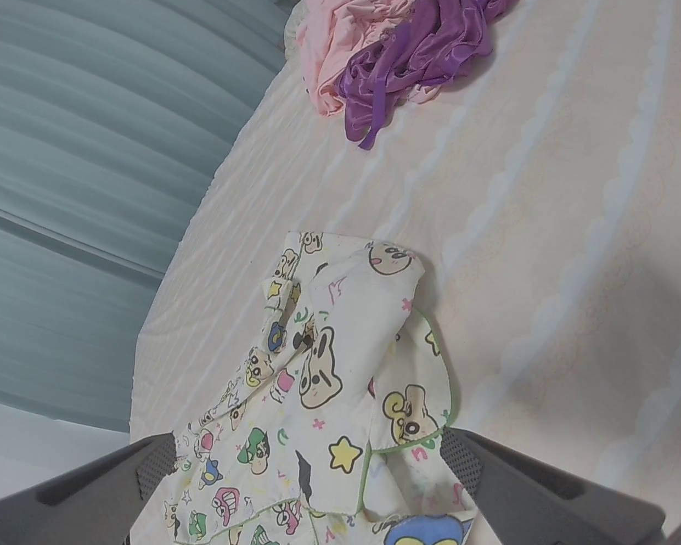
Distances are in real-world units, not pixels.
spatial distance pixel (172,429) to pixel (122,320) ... 132.9 cm
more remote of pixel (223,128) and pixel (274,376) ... pixel (223,128)
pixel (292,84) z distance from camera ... 70.5 cm
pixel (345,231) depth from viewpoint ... 30.0 cm
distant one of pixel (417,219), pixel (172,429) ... pixel (172,429)
